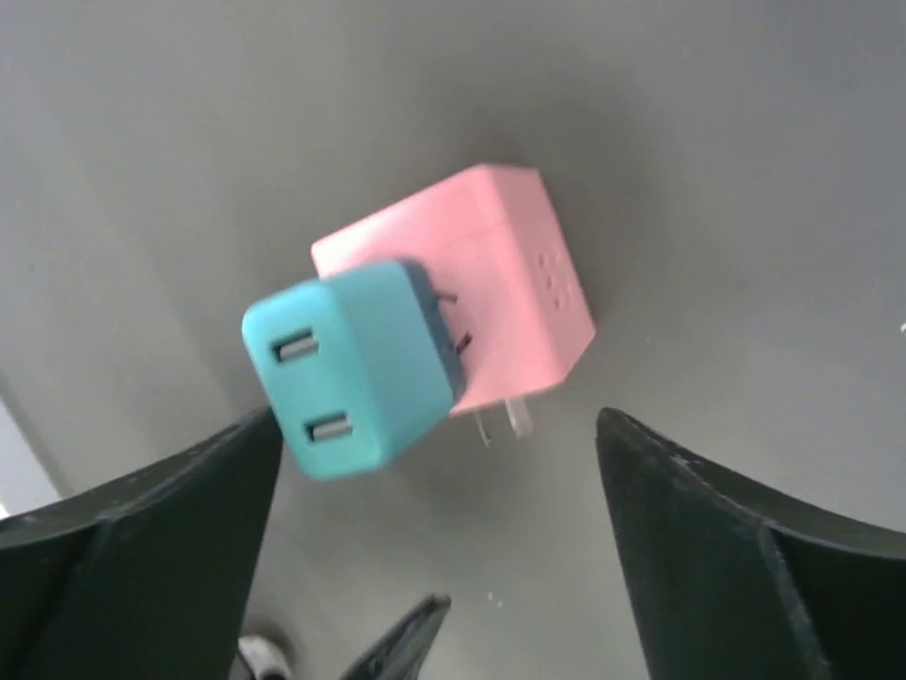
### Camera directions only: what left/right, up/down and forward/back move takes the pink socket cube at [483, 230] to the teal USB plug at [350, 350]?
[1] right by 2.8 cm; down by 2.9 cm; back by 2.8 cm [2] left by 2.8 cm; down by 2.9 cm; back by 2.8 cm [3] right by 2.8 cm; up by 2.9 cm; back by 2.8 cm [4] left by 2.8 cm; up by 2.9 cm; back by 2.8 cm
[2] left by 2.8 cm; down by 2.9 cm; back by 2.8 cm

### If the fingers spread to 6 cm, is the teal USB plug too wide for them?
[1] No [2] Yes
[1] No

